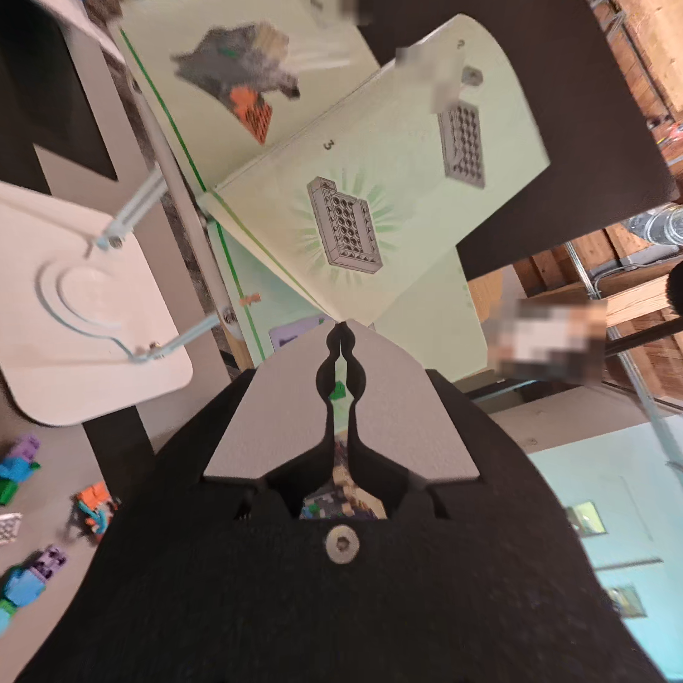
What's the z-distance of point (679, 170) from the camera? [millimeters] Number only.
2510
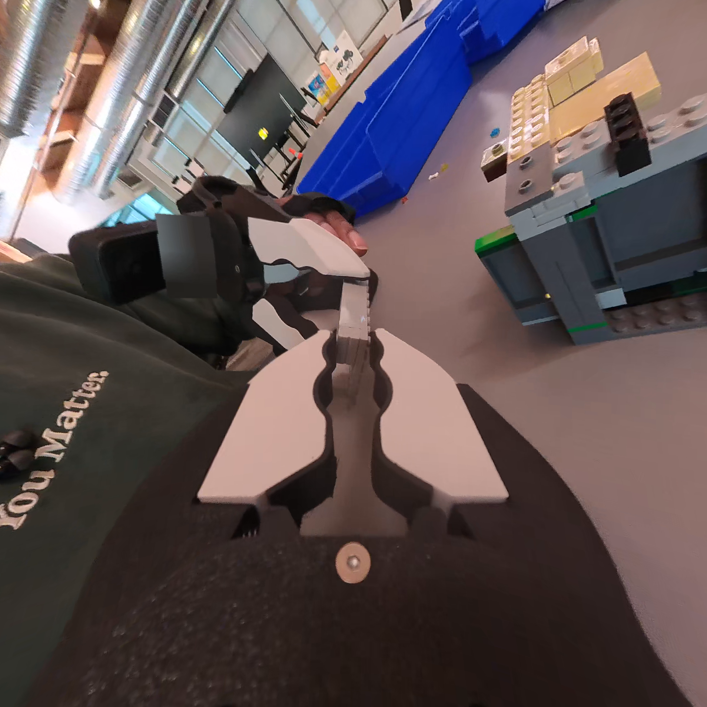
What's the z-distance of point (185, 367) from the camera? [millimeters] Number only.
324
